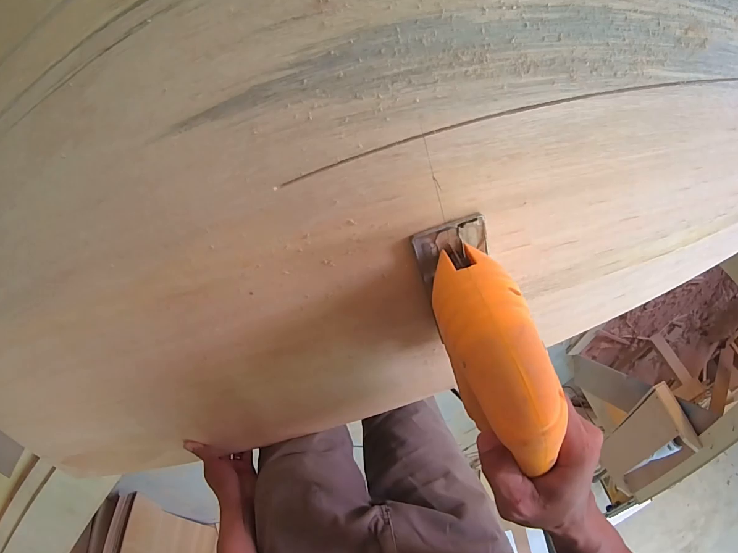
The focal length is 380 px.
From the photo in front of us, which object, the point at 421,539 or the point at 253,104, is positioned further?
the point at 421,539

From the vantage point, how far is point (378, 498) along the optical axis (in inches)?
20.38

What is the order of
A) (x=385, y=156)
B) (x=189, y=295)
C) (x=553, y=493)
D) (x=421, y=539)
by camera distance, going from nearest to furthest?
(x=553, y=493) → (x=385, y=156) → (x=189, y=295) → (x=421, y=539)

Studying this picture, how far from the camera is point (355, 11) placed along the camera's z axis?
0.18m

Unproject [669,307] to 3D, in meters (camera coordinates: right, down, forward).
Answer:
(1.633, 0.161, 1.601)

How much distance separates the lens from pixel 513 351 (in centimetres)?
20.5

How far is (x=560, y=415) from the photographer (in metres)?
0.18

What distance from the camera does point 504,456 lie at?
0.21m

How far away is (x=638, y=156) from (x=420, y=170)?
0.21 meters

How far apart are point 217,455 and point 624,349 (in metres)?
2.12

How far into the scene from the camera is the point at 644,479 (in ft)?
3.48

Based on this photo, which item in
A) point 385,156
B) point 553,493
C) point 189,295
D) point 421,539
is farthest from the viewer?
point 421,539

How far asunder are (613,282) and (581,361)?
137.3 centimetres

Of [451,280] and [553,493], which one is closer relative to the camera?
[553,493]

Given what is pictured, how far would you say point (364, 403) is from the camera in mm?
485

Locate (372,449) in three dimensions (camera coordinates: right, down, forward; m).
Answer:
(0.001, 0.288, 0.590)

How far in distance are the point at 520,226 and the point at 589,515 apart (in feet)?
0.86

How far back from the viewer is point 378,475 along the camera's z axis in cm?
54.5

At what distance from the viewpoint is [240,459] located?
0.53 m

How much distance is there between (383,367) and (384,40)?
34.2cm

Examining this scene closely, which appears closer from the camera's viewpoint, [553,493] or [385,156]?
[553,493]

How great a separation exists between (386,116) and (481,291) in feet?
0.44

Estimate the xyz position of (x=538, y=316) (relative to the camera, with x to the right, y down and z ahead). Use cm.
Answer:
(20.2, 4.7, 42.2)
